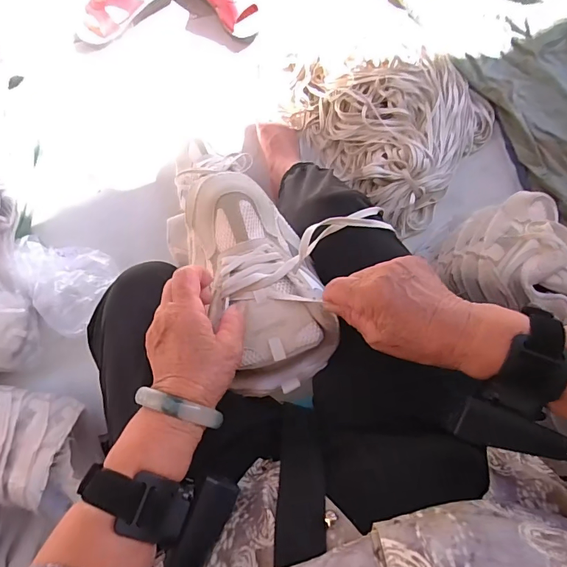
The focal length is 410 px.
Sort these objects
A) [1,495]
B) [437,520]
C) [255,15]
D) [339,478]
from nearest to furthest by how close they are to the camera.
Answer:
1. [437,520]
2. [339,478]
3. [1,495]
4. [255,15]

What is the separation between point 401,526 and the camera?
20.2 centimetres

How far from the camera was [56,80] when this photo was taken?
0.903m

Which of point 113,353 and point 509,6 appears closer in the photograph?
point 113,353

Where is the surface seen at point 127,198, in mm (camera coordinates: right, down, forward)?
(-328, -178, 867)

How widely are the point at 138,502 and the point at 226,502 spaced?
0.072 metres

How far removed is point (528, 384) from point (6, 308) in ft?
2.523

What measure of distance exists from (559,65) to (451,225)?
0.467 metres

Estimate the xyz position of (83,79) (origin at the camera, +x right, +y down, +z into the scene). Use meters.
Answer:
(-0.445, -0.453, 0.921)

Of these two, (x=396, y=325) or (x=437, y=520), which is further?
(x=396, y=325)

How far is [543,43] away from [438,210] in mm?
447

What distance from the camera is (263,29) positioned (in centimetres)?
90.7

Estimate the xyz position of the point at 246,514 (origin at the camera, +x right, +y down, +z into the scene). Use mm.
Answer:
(-27, 168, 300)

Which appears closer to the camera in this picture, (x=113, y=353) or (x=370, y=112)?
(x=113, y=353)

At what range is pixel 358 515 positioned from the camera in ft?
0.837

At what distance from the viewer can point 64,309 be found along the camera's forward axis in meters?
0.686

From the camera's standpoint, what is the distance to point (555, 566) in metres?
0.182

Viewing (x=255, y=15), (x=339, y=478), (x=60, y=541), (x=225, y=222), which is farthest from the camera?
(x=255, y=15)

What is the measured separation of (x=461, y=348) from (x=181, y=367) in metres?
0.198

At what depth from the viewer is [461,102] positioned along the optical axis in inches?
32.64

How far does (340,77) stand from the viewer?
816 millimetres

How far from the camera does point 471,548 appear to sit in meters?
0.195

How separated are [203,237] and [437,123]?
0.603 meters
